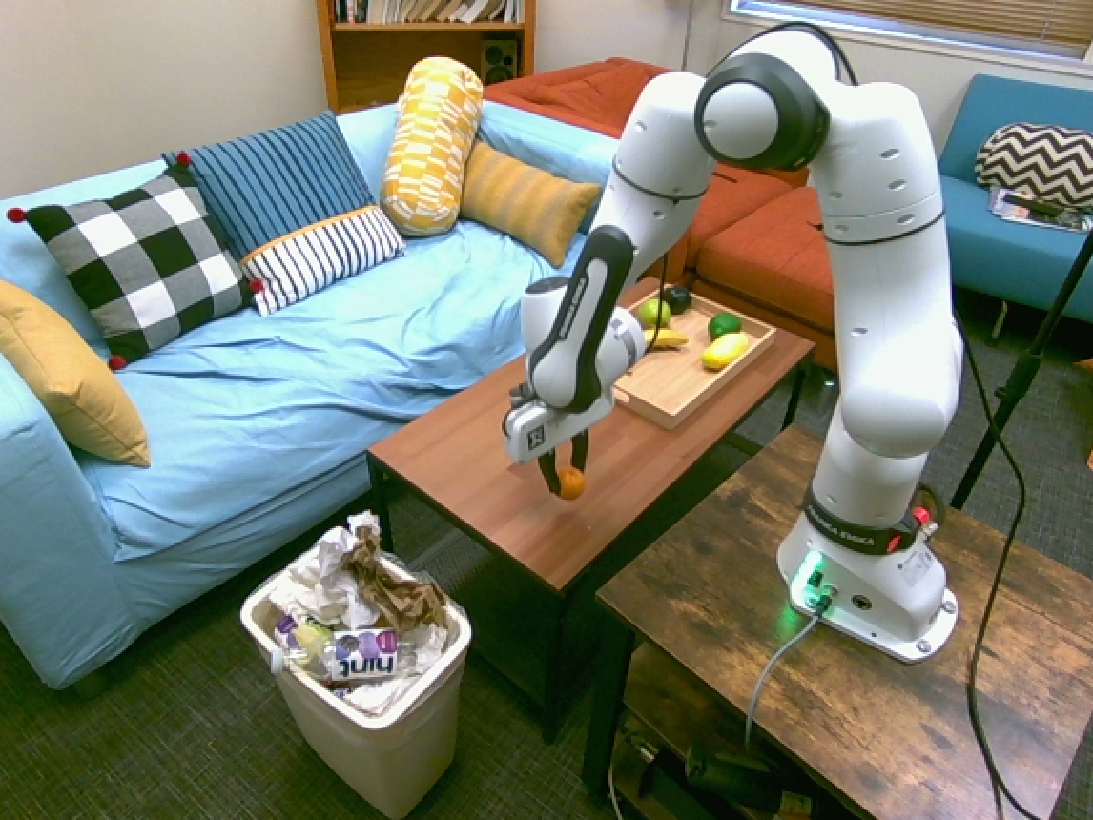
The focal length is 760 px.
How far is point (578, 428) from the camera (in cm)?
115.4
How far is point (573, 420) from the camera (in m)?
1.141
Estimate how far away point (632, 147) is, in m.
0.840
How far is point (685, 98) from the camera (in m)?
0.783
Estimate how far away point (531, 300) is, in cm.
102.6
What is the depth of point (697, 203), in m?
0.860
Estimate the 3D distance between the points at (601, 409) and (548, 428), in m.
0.109
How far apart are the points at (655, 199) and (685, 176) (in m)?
0.041
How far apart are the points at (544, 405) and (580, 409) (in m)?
0.141
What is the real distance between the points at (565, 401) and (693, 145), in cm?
33.9
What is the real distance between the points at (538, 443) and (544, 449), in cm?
1.7
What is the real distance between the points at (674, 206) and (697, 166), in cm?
5.0
